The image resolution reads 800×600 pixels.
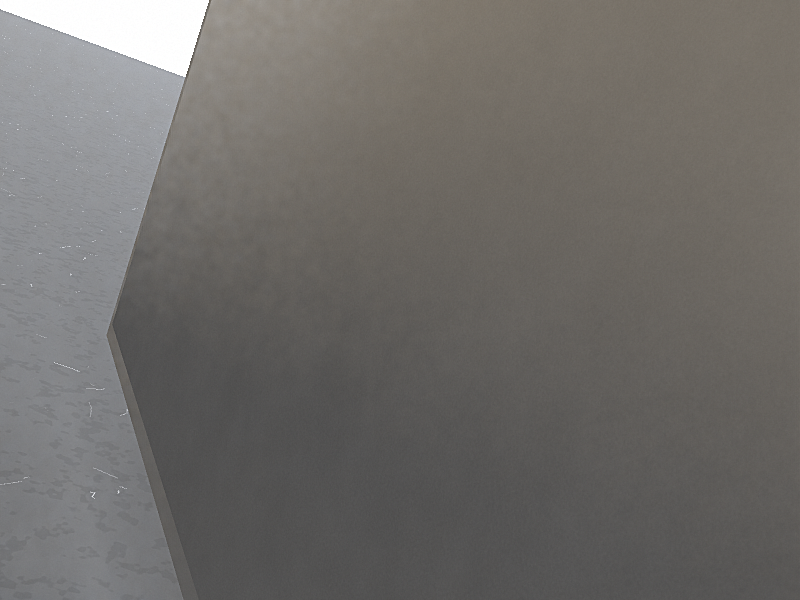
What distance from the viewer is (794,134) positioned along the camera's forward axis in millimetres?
146

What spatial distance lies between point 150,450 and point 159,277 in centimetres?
10.0

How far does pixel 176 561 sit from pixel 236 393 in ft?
0.250

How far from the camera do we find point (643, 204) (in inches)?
6.79

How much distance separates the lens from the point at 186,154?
1.624ft

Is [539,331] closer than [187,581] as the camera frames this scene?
Yes

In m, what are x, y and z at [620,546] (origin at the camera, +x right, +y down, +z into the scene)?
(0.038, 0.043, 0.159)

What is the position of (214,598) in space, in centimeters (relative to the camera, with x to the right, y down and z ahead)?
(-6.4, 10.3, 31.8)

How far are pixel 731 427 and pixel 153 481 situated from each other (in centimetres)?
32.3

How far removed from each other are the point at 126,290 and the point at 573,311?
1.373 feet

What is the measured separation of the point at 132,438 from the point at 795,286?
55.1 centimetres

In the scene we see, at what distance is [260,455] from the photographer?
310mm

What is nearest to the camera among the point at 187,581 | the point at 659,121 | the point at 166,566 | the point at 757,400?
the point at 757,400

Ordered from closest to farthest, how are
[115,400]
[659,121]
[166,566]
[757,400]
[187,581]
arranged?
1. [757,400]
2. [659,121]
3. [187,581]
4. [166,566]
5. [115,400]

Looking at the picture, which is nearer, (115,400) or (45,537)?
(45,537)

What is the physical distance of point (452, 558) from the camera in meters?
0.201

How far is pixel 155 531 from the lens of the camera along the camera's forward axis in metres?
0.526

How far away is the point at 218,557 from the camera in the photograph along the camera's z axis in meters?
0.323

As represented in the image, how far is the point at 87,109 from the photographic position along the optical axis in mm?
2056

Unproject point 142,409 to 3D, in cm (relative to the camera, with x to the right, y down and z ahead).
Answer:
(-12.8, 5.5, 45.8)

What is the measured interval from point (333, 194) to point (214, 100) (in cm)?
19.1

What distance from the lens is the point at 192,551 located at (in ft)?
1.142

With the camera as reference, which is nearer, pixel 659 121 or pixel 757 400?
pixel 757 400
